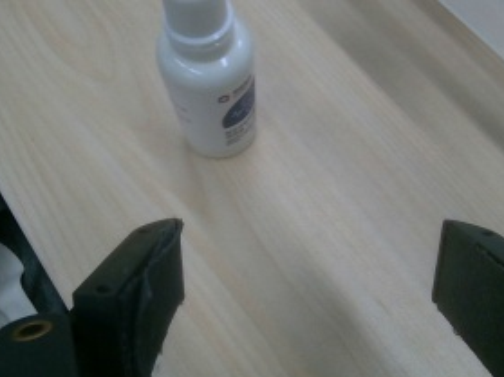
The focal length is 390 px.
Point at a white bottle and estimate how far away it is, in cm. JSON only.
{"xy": [205, 40], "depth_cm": 11.0}
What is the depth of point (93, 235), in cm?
15.4
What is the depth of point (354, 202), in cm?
16.0
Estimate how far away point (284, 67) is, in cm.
17.9
